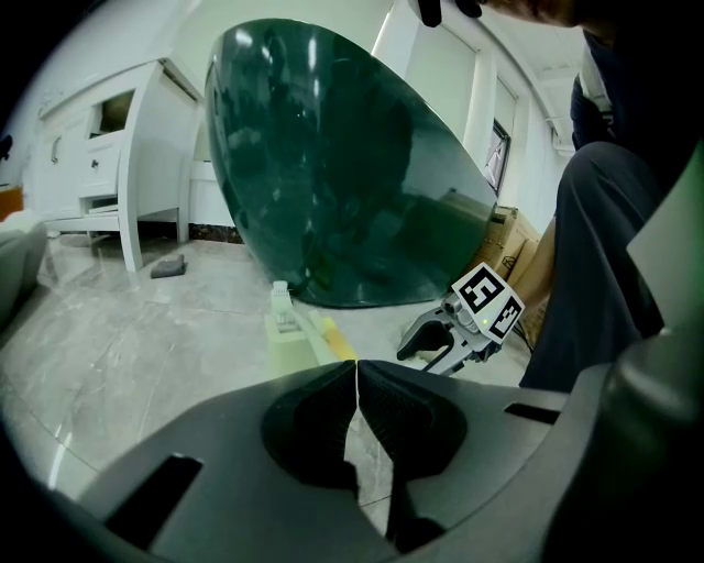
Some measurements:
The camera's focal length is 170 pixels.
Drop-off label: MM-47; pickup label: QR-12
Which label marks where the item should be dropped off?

MM-47

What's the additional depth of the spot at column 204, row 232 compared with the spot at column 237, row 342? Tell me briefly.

by 17.1 in

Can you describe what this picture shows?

A wide-angle view past dark gripper jaws shows a large, glossy dark green object on a pale tiled floor, with a white cabinet on the left and a person beside a second gripper on the right.

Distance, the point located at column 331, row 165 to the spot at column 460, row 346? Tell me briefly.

14.3 in or so.

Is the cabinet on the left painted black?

No, it is white.

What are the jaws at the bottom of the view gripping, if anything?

Nothing that can be seen

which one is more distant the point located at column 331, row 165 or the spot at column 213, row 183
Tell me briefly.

Probably the spot at column 213, row 183.

